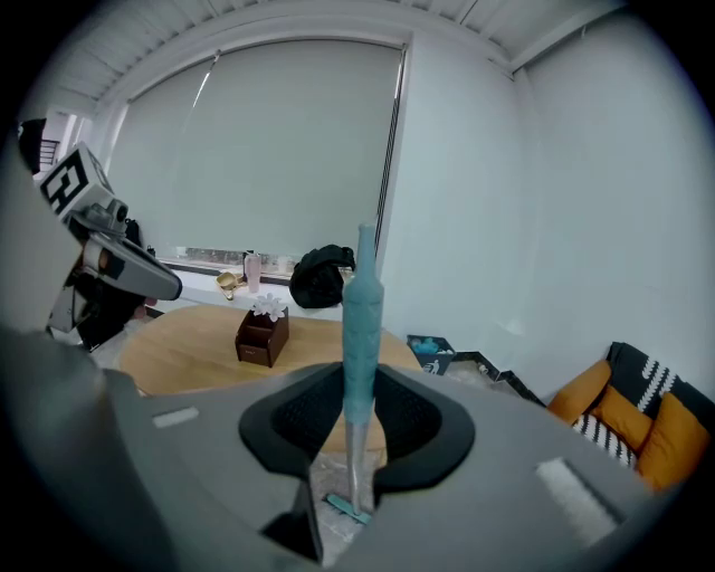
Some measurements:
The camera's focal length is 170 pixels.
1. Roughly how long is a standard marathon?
About 42.2 kilometres
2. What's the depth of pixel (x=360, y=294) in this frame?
The depth is 9.4 cm.
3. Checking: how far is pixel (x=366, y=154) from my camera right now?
Approximately 95.3 cm.
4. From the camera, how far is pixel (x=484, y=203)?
It's about 85.1 cm away.
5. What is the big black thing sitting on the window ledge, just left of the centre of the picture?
It looks like a black bag.
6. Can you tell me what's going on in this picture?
A gripper holds a long tool by its handle in a white-walled room with furniture and a large covered window.
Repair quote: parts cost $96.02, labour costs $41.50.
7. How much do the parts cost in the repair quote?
$96.02
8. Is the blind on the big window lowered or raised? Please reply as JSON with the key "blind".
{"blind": "lowered"}
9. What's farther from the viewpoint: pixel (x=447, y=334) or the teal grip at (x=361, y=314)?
It's pixel (x=447, y=334).
